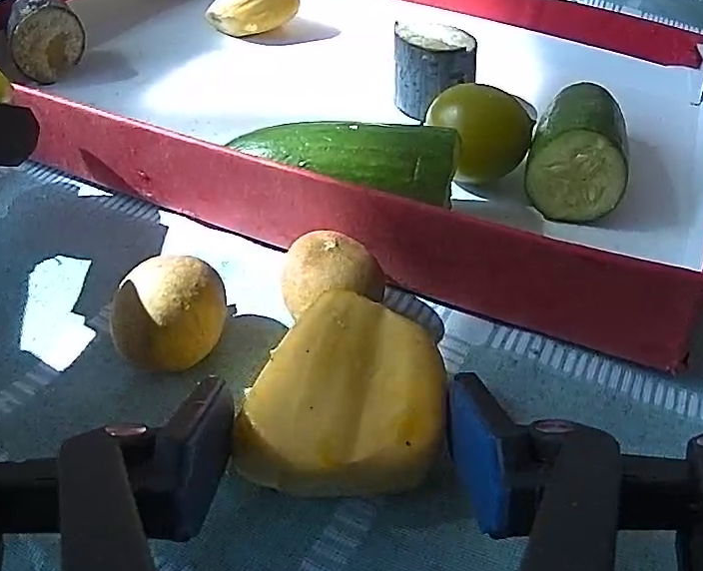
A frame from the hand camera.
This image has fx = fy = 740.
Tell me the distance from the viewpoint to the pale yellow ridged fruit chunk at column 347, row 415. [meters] About 0.136 meters
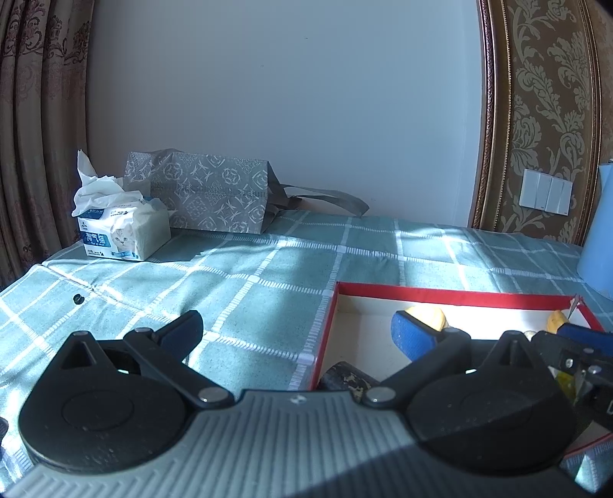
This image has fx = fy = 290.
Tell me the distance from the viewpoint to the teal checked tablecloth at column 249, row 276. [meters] About 0.346 meters
